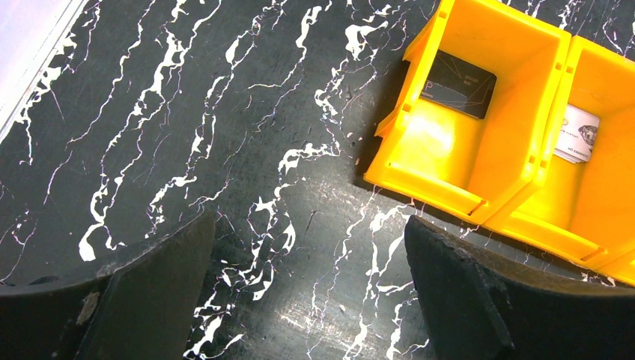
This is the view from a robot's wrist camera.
**If the black credit card near (459, 84) and the white credit card near (580, 123) are sorted by x with reverse=False, which ends up last, the black credit card near (459, 84) or the white credit card near (580, 123)?**
The white credit card

**With x increasing to the right across the image, is the x-coordinate of the white credit card near (580, 123) less than that of the black credit card near (459, 84)?**
No

